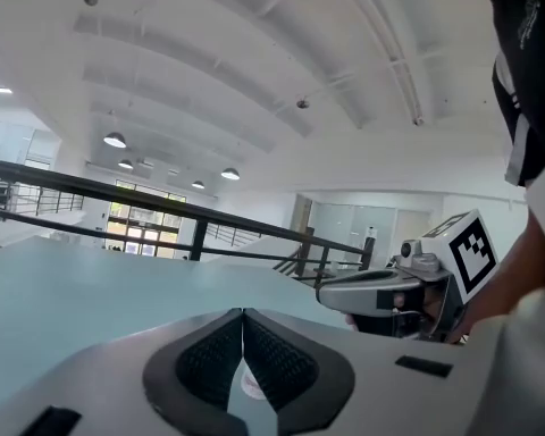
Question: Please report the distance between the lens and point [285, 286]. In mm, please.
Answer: Approximately 801 mm.

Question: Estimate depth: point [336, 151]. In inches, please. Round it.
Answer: Roughly 157 in from the viewpoint.

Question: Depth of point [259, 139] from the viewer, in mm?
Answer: 4946 mm.

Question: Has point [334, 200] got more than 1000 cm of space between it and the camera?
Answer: No

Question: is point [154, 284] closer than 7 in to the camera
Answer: No

